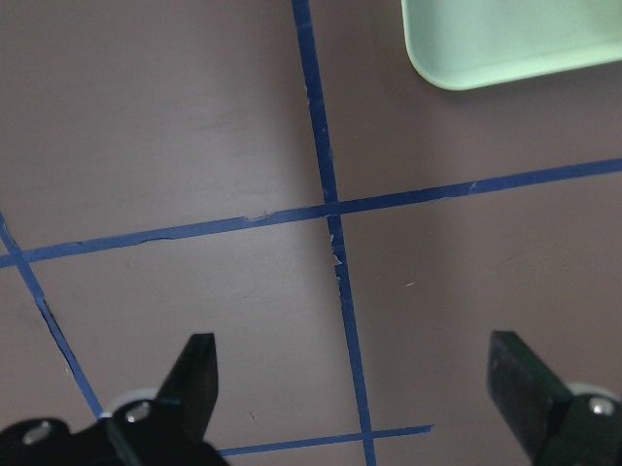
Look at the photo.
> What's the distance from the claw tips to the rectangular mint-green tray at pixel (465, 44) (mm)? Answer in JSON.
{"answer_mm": 207}
